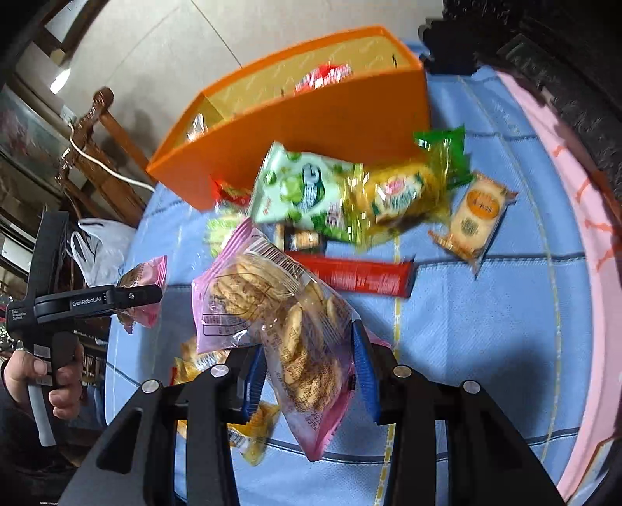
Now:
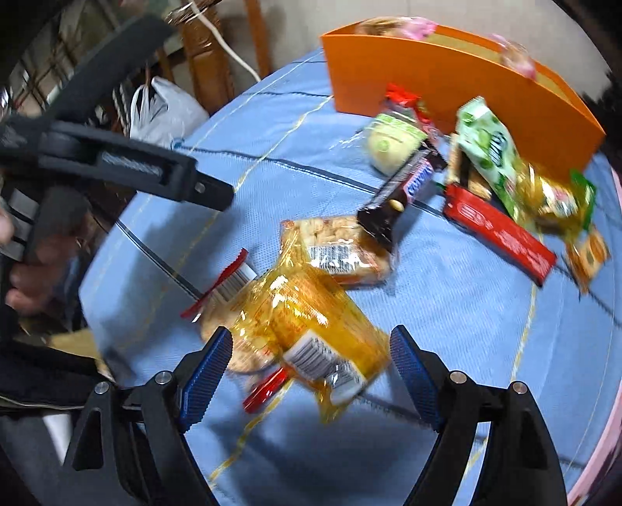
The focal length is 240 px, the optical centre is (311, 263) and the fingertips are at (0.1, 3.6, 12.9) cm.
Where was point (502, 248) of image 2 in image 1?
[339, 287]
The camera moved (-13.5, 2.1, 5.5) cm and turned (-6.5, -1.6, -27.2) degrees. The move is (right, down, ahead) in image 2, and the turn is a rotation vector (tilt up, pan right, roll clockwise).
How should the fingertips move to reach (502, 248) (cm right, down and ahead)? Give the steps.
In image 1: (339, 287)
Lens distortion: too large to triangulate
Estimated depth ≈ 15.2 cm
Right of the camera ≈ 15.9 cm
Down from the camera ≈ -1.3 cm
From the fingertips = (right, down, depth) - fingertips = (15.9, -1.3, 15.2) - (0.1, 3.6, 12.9) = (15.8, -4.9, 2.3) cm
Between the fingers? no
